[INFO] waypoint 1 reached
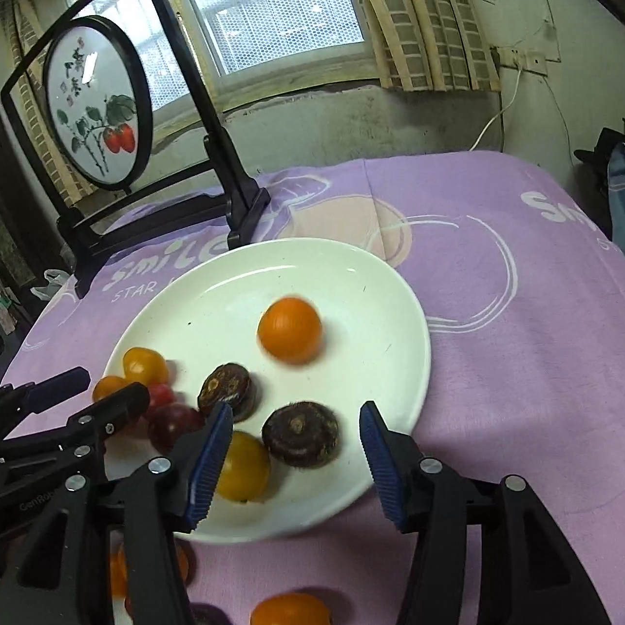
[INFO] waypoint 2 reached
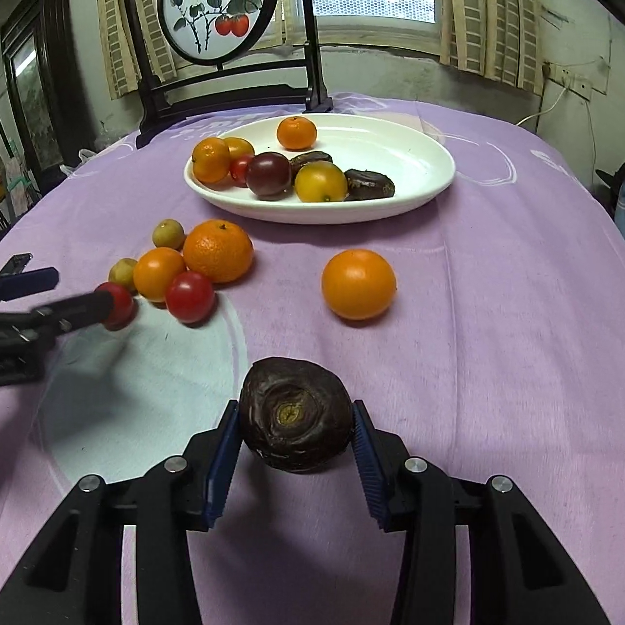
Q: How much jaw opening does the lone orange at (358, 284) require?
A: About 0.039 m
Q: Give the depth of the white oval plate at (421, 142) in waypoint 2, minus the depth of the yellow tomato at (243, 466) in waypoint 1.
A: 0.122 m
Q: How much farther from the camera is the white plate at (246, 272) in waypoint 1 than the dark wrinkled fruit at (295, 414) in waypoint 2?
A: 0.180 m
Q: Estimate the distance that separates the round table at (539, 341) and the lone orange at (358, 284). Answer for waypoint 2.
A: About 0.118 m
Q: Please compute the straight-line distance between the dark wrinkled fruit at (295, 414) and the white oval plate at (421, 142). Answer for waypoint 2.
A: About 0.316 m
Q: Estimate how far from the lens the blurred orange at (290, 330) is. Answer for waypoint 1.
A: About 0.189 m
